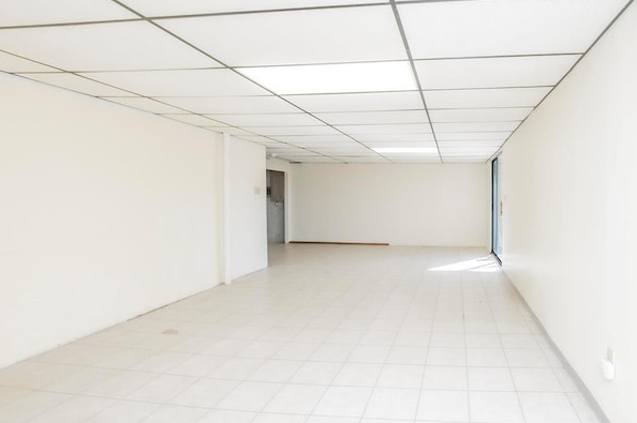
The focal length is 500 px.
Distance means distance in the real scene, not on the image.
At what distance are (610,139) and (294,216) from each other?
13.1 meters

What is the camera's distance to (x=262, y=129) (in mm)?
7566

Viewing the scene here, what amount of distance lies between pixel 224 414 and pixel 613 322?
8.50 ft

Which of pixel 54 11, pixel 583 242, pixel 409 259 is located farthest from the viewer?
pixel 409 259

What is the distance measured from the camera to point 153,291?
21.5 ft

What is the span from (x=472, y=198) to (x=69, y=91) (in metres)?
11.9

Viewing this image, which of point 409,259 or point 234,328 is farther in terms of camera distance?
point 409,259

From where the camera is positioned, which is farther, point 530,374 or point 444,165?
point 444,165

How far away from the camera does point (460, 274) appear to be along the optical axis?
9564 mm

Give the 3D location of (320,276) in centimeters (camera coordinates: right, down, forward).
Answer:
(3, 124, 942)

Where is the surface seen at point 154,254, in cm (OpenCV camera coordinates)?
(-216, 57, 654)

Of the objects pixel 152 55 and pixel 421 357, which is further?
pixel 421 357

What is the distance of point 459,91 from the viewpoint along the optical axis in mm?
4851

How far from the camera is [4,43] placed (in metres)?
3.45

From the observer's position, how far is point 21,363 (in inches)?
175

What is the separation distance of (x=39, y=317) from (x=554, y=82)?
5265 millimetres

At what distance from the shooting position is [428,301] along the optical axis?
23.5 ft

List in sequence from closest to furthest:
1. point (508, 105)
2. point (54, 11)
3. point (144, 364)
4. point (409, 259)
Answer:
point (54, 11), point (144, 364), point (508, 105), point (409, 259)

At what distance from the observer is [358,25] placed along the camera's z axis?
3.04 m

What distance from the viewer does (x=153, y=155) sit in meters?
6.47

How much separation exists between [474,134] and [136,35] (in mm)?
6022

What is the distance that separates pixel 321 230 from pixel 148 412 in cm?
1232

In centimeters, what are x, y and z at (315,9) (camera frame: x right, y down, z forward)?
(-2, -114, 278)
